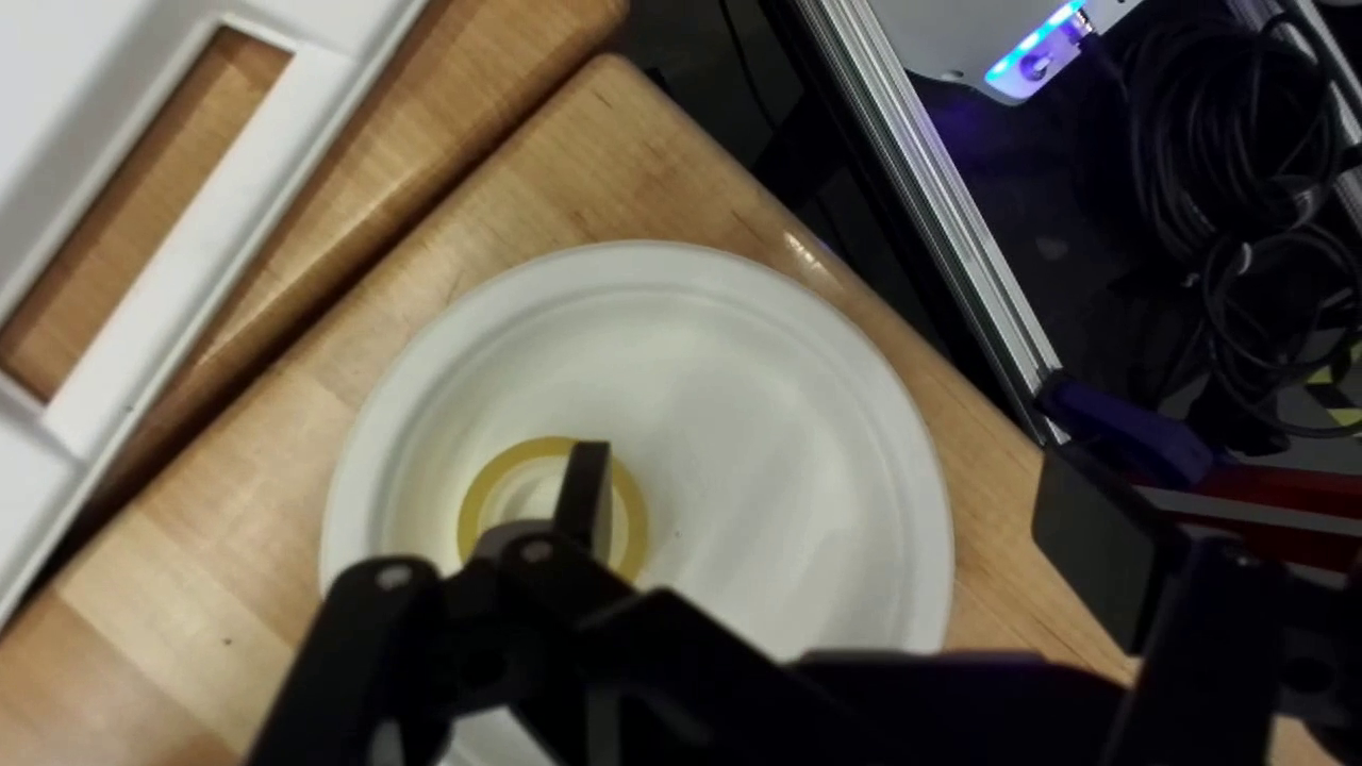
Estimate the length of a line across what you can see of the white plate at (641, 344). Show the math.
Real size ≈ 14.4 cm
Edges: (371, 394), (943, 485)
Size in pixels = √((943 − 371)² + (485 − 394)²) = 579 px
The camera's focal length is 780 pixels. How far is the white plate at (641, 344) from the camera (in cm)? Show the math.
Depth = focal length × real size / size in pixels = 780 × 14.4 / 579 = 19.4 cm
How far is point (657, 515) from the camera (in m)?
0.206
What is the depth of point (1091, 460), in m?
0.147
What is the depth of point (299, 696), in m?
0.084
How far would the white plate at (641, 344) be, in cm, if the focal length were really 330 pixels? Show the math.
Depth = focal length × real size / size in pixels = 330 × 14.4 / 579 = 8.2 cm
